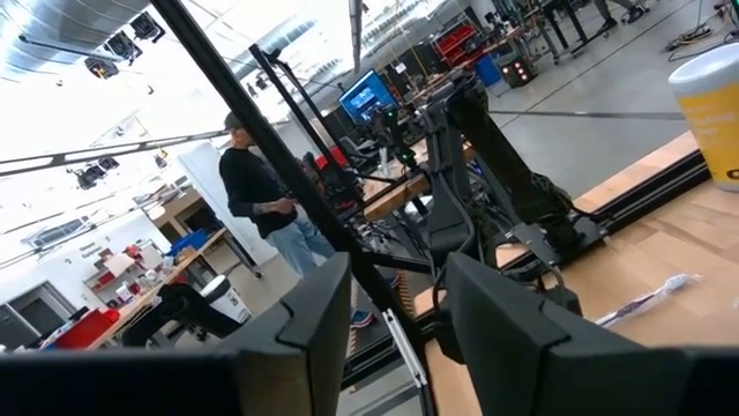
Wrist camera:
1. 6 m: is the point at 694,32 farther than that from the camera? (yes/no)
no
2. How far from the camera would you say the point at 90,229 is? [m]
4.76
3. What's the range from the camera to the point at 599,172? [m]
2.64
4. In terms of depth, which comes first from the camera: the point at 352,164 or the point at 701,133?
point at 701,133
5. Find the depth of the point at 514,34. [m]
5.33
6. In three-dimensional space, how far apart are the point at 352,164 and the point at 514,34? [m]
3.90
